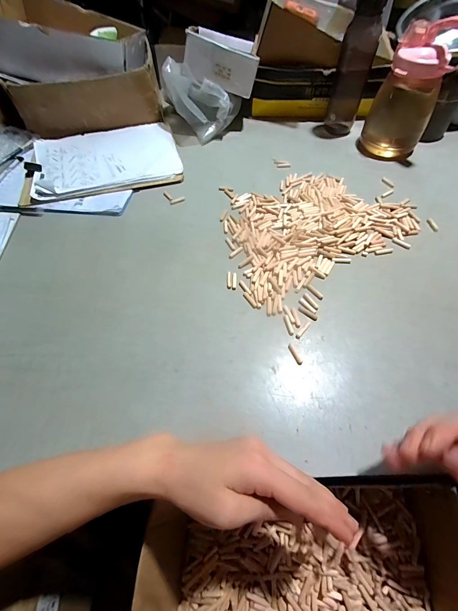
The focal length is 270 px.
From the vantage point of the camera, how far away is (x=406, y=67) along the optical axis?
0.494 m

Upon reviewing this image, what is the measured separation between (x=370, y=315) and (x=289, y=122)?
1.826ft

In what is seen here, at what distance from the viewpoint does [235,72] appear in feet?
1.858

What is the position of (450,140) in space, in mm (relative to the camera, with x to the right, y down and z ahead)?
(497, -371, 613)

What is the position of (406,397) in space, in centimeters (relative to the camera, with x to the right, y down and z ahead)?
(20.6, 10.7, 31.7)

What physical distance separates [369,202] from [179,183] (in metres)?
0.368

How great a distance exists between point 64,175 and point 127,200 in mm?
155

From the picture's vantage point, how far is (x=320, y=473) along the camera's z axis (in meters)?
0.284

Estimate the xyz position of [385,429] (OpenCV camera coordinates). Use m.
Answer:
(0.173, 0.137, 0.301)

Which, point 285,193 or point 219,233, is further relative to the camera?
point 285,193

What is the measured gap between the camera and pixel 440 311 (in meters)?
0.368

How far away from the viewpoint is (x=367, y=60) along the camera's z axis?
53.2 cm

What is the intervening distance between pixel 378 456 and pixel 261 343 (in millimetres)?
175

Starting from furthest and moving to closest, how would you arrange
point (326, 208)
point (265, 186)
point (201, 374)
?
point (265, 186), point (326, 208), point (201, 374)

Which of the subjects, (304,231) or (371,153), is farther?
(371,153)

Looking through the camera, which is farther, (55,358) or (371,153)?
(371,153)

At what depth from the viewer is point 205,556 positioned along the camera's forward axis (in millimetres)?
377

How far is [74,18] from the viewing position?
62.8 centimetres

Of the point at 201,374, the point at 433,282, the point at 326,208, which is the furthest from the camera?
the point at 326,208

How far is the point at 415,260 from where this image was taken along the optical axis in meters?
0.431

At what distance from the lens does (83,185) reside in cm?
53.9

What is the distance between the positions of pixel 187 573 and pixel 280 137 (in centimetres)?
83.5

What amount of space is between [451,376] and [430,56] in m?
0.537
